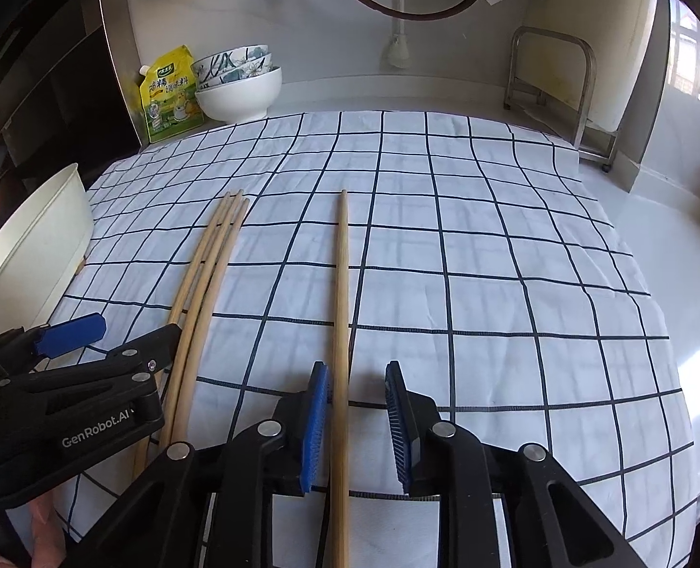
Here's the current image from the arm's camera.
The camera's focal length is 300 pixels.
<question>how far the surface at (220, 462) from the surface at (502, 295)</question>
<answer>15.1 centimeters</answer>
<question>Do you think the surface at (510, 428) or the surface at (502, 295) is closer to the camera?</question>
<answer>the surface at (510, 428)</answer>
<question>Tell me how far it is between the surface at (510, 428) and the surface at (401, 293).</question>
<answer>8.6 centimeters</answer>
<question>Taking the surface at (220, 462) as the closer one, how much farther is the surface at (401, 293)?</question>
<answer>8.8 centimeters</answer>
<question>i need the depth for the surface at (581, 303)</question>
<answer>13.7 centimeters</answer>
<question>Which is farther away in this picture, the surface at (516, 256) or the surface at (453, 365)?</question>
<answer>the surface at (516, 256)</answer>
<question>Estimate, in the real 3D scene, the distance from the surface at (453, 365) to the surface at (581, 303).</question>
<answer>9.5 centimeters</answer>
